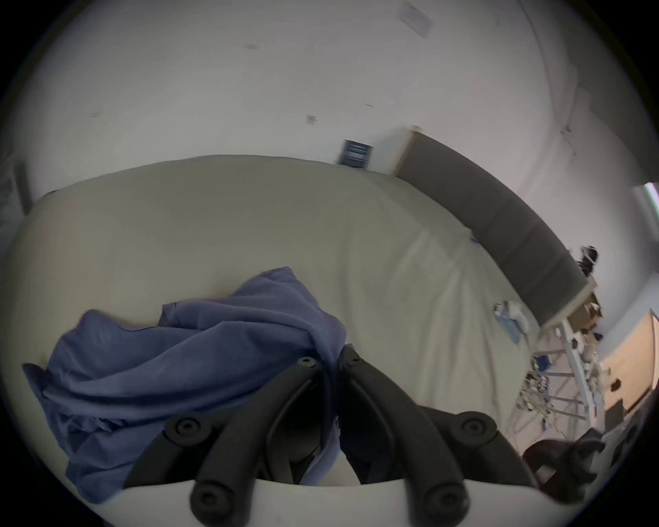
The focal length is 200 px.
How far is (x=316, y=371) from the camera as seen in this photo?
82 mm

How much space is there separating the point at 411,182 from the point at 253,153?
2.475ft

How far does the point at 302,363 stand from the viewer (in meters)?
0.087

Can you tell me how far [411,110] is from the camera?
0.899 m

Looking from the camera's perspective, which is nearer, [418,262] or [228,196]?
[228,196]

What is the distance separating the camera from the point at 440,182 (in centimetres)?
73.8

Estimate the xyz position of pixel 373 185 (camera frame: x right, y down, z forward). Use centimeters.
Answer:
(19.6, -35.2, 80.7)

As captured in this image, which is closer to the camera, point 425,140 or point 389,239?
point 389,239

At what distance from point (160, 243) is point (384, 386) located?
37.8 centimetres

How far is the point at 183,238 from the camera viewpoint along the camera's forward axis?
0.283 metres

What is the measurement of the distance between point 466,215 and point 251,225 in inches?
31.75

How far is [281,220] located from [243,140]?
1.859 ft

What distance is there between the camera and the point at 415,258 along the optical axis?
0.489m

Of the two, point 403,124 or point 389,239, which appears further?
point 403,124

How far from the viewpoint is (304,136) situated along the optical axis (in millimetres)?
801

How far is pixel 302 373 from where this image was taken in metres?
0.078

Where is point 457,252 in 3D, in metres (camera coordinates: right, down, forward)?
(0.456, -0.042, 0.604)
